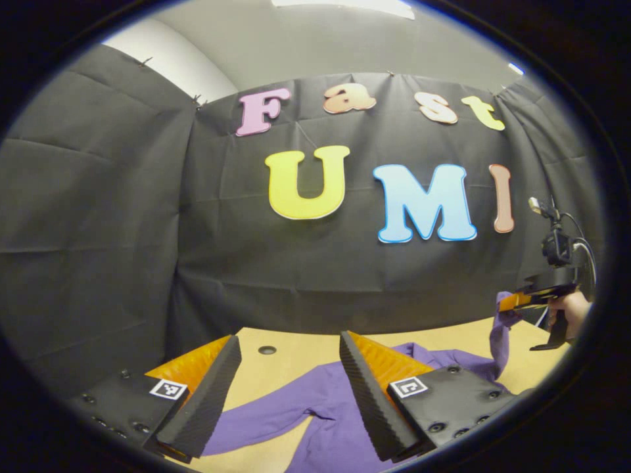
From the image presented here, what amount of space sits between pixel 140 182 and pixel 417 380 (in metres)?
1.127

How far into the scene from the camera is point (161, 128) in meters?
0.766

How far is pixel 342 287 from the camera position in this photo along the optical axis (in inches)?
29.13

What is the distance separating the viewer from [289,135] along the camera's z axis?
87.6 cm

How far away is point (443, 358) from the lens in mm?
436

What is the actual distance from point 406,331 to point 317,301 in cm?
39.2

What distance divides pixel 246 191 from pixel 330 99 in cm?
69.3

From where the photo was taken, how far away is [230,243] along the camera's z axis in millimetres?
867

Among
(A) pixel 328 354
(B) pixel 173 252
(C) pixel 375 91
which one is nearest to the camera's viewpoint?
(A) pixel 328 354

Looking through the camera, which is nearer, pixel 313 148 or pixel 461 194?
pixel 461 194

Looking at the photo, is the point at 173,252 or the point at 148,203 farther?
the point at 173,252

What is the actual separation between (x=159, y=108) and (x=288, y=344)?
145.7 cm

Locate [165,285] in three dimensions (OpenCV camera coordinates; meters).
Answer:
(-0.767, 0.289, 0.854)

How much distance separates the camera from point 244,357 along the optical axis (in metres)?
0.505

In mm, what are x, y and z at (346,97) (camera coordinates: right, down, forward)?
(185, -795, 837)

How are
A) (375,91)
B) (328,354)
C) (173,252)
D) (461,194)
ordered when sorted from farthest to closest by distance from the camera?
1. (173,252)
2. (375,91)
3. (461,194)
4. (328,354)

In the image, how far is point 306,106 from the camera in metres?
0.880

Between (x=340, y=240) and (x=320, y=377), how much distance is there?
1.696 feet

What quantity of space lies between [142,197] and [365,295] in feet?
3.555

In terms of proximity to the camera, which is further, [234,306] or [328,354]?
[234,306]

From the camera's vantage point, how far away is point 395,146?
0.741 meters

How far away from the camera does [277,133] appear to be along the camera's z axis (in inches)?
35.21

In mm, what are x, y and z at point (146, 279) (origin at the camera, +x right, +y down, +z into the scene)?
(-787, 231, 736)
